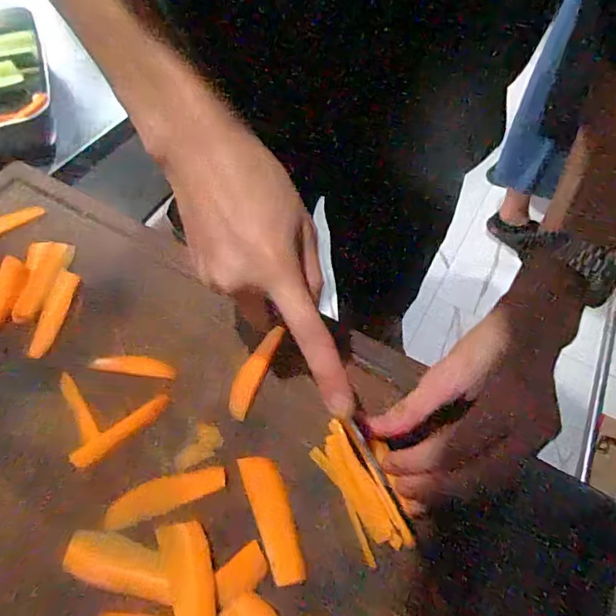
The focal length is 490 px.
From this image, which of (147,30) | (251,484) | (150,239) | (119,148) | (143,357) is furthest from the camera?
(119,148)

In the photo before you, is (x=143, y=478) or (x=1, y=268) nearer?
(x=143, y=478)

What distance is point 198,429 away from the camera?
0.34 metres

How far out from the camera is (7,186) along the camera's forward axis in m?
0.44

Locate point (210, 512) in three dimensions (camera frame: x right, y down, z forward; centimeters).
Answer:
(-6.0, 12.6, 30.0)

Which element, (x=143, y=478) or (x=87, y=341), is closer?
(x=143, y=478)

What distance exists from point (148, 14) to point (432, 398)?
27.9cm

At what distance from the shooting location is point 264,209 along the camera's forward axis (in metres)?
0.28

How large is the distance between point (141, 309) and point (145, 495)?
143mm

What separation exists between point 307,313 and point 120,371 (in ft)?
0.54

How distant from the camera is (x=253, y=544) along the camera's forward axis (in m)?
0.29

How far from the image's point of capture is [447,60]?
0.35 meters

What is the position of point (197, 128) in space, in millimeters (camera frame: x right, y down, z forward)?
(-61, -100, 271)

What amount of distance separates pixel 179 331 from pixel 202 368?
0.123ft

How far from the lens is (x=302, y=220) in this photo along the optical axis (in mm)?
289

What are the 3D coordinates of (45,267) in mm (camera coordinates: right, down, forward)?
(-210, -32, 390)

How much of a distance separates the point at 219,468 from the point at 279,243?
0.15m

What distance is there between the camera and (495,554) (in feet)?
1.25

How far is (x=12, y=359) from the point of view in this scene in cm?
35.2

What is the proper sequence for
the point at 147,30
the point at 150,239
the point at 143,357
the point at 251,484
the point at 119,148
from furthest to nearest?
1. the point at 119,148
2. the point at 150,239
3. the point at 143,357
4. the point at 251,484
5. the point at 147,30

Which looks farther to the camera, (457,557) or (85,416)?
(457,557)

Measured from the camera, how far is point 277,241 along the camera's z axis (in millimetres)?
275

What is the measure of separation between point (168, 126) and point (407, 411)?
22.5 centimetres
